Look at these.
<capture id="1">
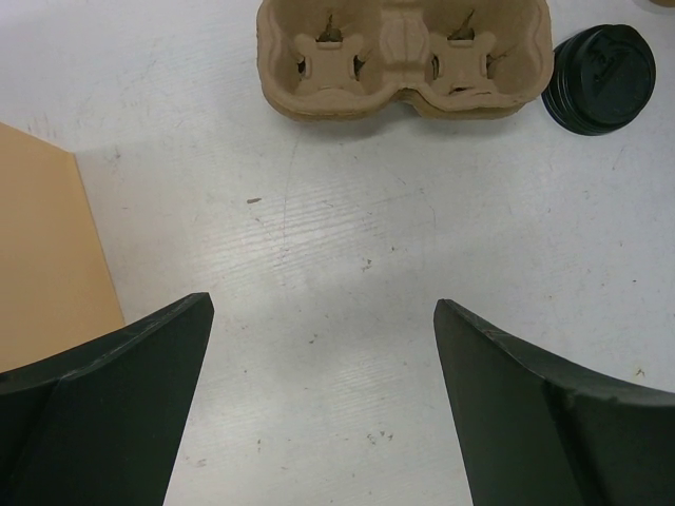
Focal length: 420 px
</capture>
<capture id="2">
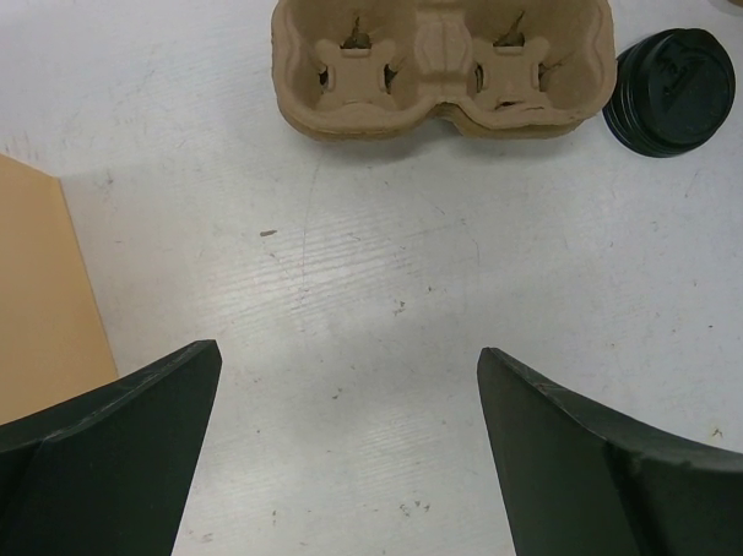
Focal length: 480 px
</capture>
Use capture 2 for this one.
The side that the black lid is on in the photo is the right.
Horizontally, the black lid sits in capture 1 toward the right.
